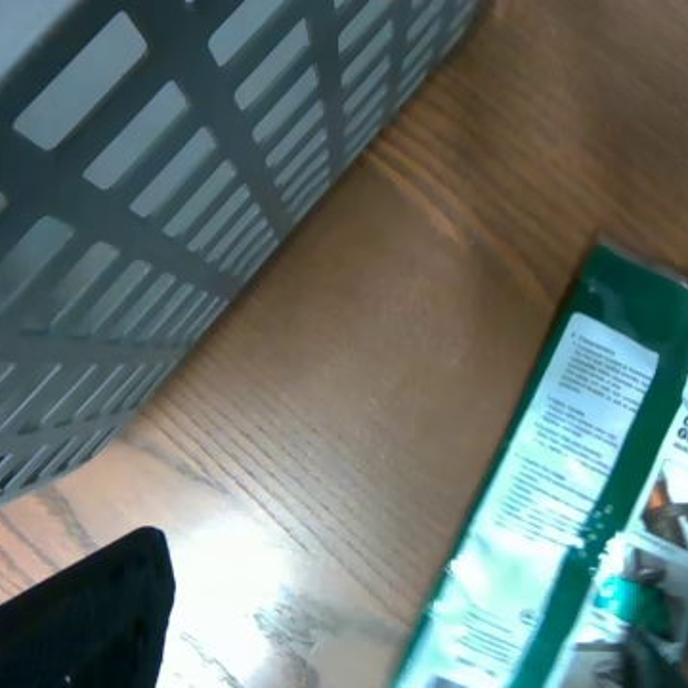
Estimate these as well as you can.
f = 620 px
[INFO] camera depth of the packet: 33.6 centimeters.
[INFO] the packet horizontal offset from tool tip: Right by 12.6 centimeters.
